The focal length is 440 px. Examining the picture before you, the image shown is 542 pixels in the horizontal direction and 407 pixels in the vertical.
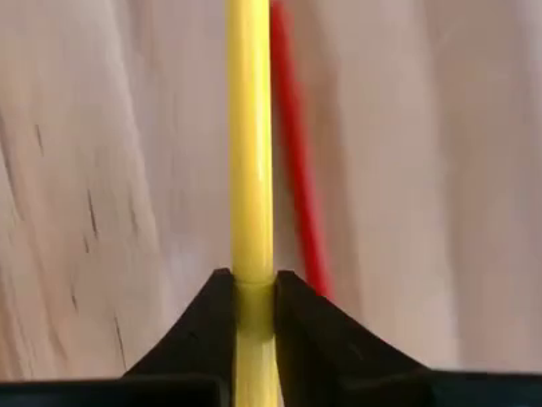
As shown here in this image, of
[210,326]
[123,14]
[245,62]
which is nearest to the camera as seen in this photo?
[210,326]

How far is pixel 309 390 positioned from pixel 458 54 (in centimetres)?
10.7

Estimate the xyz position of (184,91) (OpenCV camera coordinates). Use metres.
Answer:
(-0.027, -0.035, 0.133)

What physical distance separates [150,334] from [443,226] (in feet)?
0.327

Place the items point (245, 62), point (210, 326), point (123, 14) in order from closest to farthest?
point (210, 326)
point (245, 62)
point (123, 14)

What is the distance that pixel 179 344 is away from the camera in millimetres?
65

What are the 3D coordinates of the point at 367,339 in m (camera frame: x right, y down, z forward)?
(0.015, 0.022, 0.073)

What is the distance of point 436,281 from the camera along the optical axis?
0.142 m

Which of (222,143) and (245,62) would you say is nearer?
(245,62)

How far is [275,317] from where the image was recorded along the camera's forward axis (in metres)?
0.099

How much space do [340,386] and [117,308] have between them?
0.097 meters

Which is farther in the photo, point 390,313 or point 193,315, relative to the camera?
point 390,313

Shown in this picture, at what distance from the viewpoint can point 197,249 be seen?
0.138 m

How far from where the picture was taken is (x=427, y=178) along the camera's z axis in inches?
5.46

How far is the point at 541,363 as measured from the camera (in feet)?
0.480

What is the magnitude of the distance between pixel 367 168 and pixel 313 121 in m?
0.022

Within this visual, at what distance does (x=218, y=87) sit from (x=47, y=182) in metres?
0.064

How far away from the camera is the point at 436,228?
0.461 feet

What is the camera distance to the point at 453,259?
0.464ft

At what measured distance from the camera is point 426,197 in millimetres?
139

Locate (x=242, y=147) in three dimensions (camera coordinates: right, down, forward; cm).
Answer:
(-0.7, -1.3, 10.0)

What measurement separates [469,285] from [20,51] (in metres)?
0.159

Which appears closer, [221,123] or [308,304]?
[308,304]
